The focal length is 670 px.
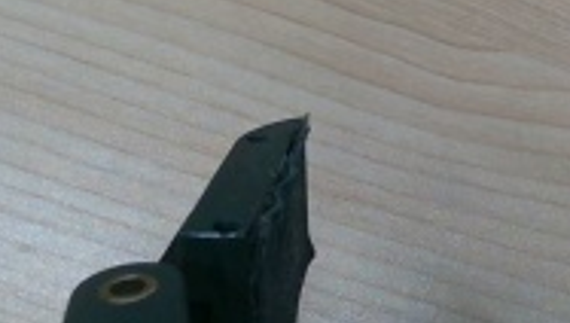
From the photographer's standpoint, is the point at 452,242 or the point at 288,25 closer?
the point at 452,242

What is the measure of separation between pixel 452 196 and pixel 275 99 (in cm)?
4.5

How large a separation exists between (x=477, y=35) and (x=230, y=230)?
0.109 meters

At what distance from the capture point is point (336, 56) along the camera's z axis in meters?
0.155

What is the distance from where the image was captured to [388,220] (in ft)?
0.448

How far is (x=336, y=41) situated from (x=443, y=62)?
26 mm

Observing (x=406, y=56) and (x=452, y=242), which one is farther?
(x=406, y=56)

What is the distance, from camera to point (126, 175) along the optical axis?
141mm

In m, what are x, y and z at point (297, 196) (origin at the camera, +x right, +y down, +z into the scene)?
(0.002, 0.005, 0.093)

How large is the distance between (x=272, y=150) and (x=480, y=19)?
0.094 meters

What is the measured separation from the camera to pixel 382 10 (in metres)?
0.162

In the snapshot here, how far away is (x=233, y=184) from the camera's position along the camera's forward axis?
0.270 ft

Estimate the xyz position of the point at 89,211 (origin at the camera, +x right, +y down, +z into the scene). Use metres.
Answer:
(-0.037, 0.010, 0.137)

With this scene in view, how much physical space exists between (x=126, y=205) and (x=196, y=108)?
2.6 cm

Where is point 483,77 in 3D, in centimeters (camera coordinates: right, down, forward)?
(4.8, -2.0, 15.3)

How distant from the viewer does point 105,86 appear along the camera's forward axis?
15.0cm

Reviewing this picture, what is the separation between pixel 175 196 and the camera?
13.9cm

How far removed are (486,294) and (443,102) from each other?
0.149 ft

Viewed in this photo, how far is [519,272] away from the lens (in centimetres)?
13.1

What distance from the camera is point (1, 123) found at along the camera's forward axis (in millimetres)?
146
